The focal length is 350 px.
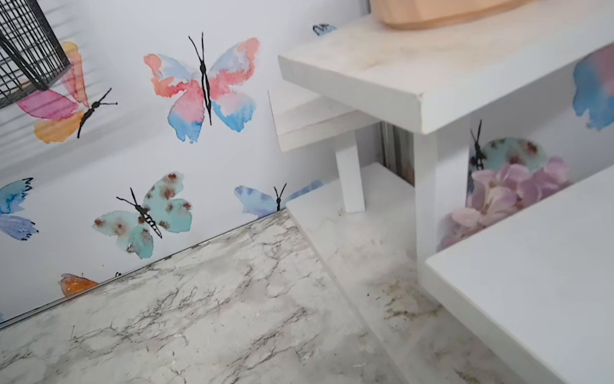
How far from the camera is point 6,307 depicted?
1.514ft

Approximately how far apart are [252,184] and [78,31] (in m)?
0.29

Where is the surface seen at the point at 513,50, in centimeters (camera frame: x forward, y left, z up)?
(17.9, -8.7, 5.6)

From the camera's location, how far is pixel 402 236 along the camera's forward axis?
1.405ft

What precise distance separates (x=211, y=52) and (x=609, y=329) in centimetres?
43.4

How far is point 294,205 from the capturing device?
1.740 ft

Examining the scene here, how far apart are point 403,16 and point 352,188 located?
234 millimetres

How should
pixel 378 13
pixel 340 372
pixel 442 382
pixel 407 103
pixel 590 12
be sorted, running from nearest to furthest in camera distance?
pixel 407 103 < pixel 590 12 < pixel 378 13 < pixel 442 382 < pixel 340 372

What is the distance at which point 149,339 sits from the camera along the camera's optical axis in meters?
0.37

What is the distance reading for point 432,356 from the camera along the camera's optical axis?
0.30 metres

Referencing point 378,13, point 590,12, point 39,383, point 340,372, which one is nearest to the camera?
point 590,12

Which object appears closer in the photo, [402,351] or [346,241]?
[402,351]

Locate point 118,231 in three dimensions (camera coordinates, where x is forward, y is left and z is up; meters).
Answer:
(0.492, 0.291, -0.056)

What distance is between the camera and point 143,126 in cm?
45.2

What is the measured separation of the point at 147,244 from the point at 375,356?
37.6cm

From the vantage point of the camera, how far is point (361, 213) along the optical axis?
47.7 centimetres

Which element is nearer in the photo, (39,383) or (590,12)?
(590,12)

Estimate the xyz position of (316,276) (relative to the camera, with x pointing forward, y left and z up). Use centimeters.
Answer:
(41.7, -1.0, -9.6)

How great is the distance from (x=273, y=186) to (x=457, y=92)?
39.4cm

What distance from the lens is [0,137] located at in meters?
0.39

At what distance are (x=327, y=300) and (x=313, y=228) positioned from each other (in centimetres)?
11.6

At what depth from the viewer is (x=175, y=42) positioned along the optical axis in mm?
427

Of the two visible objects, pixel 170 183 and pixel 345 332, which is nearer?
pixel 345 332
